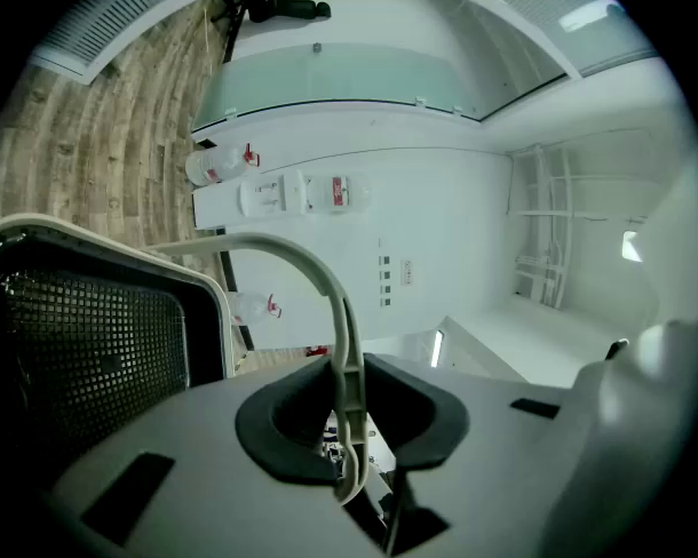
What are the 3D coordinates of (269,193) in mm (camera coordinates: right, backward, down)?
(-499, -959, -534)

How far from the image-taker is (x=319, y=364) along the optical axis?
95 millimetres

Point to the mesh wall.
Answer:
[86, 342]

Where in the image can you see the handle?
(327,291)

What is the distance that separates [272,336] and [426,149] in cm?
216.5

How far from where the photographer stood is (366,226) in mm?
1324

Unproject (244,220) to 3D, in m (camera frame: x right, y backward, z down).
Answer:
(-0.698, -1.014, -0.392)

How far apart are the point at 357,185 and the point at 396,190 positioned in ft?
1.366

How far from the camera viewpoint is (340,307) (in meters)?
0.101

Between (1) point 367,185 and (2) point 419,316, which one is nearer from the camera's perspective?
(1) point 367,185

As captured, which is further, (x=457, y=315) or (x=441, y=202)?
(x=457, y=315)

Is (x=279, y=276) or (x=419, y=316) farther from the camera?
(x=419, y=316)

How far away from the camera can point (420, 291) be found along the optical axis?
4.972ft

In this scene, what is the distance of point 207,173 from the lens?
83.5cm

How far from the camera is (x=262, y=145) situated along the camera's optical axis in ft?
3.509

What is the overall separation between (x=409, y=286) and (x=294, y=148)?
1.489m

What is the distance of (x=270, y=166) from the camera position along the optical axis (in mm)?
1121

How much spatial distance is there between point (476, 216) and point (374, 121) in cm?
123.7

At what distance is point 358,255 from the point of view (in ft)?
4.527
